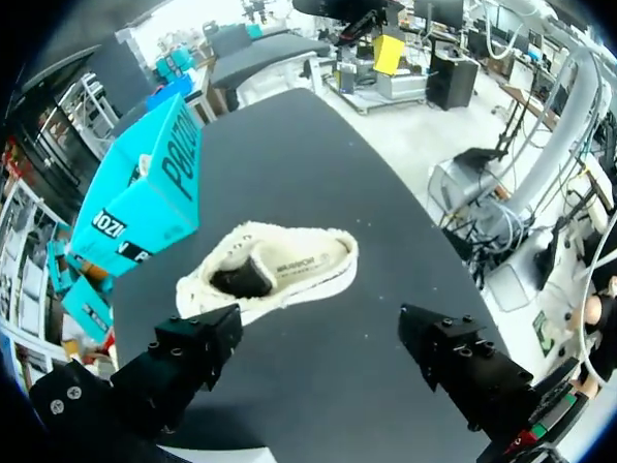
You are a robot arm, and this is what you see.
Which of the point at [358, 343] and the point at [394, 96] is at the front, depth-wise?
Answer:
The point at [358, 343].
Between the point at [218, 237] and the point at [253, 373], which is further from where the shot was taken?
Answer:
The point at [218, 237].
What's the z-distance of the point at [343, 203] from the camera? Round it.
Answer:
35 centimeters.
